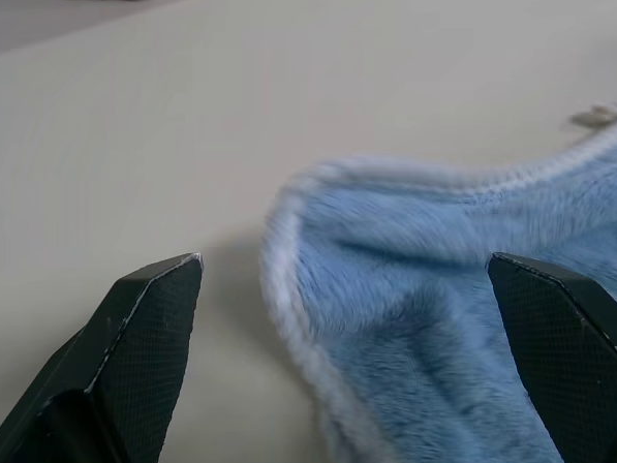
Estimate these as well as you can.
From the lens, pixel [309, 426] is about 0.10 m away.
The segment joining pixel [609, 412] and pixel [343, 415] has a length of 0.06 m.
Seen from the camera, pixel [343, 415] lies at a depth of 0.10 m.
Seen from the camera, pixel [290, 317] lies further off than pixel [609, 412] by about 0.05 m.
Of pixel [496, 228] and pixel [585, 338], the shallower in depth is pixel [585, 338].
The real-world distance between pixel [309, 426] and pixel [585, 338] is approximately 0.07 m.
